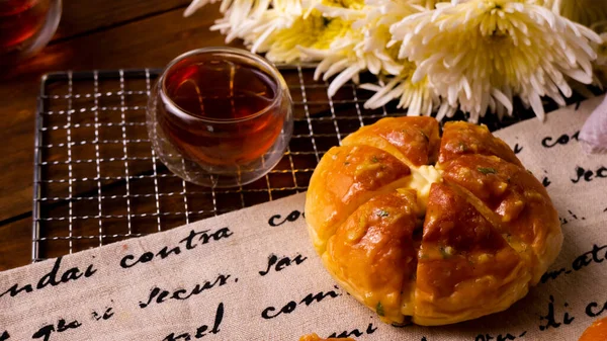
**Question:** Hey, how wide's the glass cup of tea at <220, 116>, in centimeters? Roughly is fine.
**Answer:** 7 cm

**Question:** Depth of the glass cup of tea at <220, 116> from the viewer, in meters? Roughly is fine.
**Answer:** 0.53 m

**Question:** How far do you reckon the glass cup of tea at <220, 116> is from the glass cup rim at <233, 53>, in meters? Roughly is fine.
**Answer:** 0.03 m

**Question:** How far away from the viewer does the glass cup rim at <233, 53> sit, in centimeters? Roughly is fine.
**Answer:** 53 cm

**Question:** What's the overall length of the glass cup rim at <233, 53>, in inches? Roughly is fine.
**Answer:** 2 in

